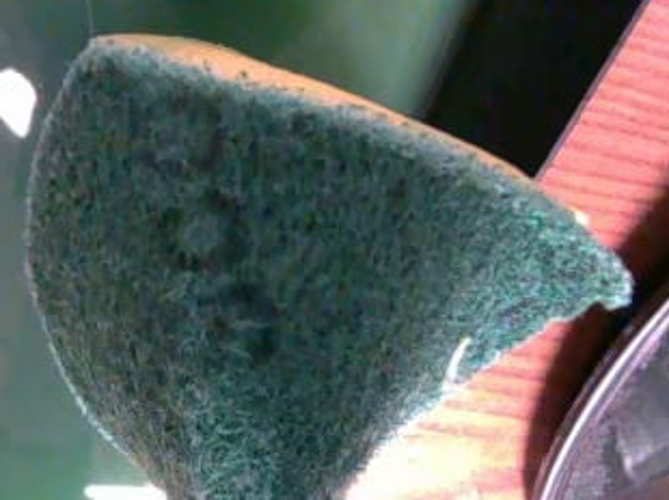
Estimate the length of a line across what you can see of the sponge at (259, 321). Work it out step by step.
Actual size ~ 5.4 cm
Edges: (46, 122), (385, 438)
Size in the image = sqrt((385 - 46)**2 + (438 - 122)**2) = 463 px
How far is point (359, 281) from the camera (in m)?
0.075
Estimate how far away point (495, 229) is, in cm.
7.7
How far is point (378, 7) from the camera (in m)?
0.130
